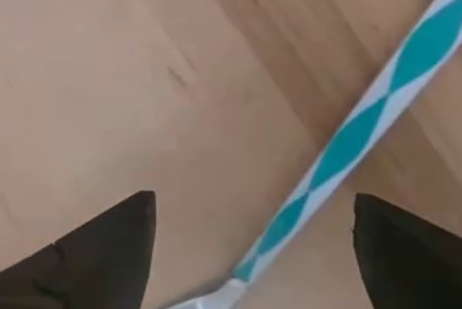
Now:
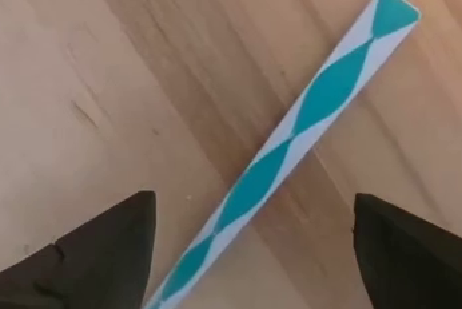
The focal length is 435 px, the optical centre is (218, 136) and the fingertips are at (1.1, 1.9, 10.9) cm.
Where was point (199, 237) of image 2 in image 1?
[294, 194]
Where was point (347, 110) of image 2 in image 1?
[447, 65]
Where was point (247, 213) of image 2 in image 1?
[341, 172]
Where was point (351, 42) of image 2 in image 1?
out of view
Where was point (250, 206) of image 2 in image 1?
[344, 165]
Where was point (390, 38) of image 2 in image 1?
out of view
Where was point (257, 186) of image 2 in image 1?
[351, 145]
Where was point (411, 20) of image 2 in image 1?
out of view
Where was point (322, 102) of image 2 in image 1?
[420, 57]
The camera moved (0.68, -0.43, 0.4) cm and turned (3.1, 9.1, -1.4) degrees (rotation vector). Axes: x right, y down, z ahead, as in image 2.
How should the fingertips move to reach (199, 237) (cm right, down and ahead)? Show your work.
In image 1: (294, 194)
Lens distortion: small
With the camera's turn undone = (294, 194) rotated by (-3.1, -9.1, 1.4) degrees = (223, 218)
Parallax in x = 223 - 199 = 24 px
Pixels from centre = 223 - 218 = 5 px
Depth = (focal length * move right - pixels from centre * move ahead) / parallax = (435 * 0.68 - 5 * 0.4) / 24 = (295.8 - 2) / 24 = 293.8 / 24 = 12.2 cm
Right of the camera = (x - centre x) * depth / focal length = (199 - 218) * 12.2 / 435 = -0.5 cm
Down from the camera = (y - centre y) * depth / focal length = (237 - 136) * 12.2 / 435 = 2.8 cm
From the fingertips = (right, down, depth) - fingertips = (-0.5, 2.8, 12.2) - (1.1, 1.9, 10.9) = (-1.6, 0.9, 1.3) cm
Would closing now pinch that exact spot? maybe
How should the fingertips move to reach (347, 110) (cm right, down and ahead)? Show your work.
In image 1: (447, 65)
Lens distortion: small
With the camera's turn undone = (447, 65) rotated by (-3.1, -9.1, 1.4) degrees = (365, 97)
Parallax in x = 365 - 347 = 18 px
Pixels from centre = 365 - 218 = 147 px
Depth = (focal length * move right - pixels from centre * move ahead) / parallax = (435 * 0.68 - 147 * 0.4) / 18 = (295.8 - 58.8) / 18 = 237 / 18 = 13.2 cm
Right of the camera = (x - centre x) * depth / focal length = (347 - 218) * 13.2 / 435 = 3.9 cm
Down from the camera = (y - centre y) * depth / focal length = (110 - 136) * 13.2 / 435 = -0.8 cm
From the fingertips = (right, down, depth) - fingertips = (3.9, -0.8, 13.2) - (1.1, 1.9, 10.9) = (2.8, -2.7, 2.3) cm
Would closing now pinch that exact spot? no
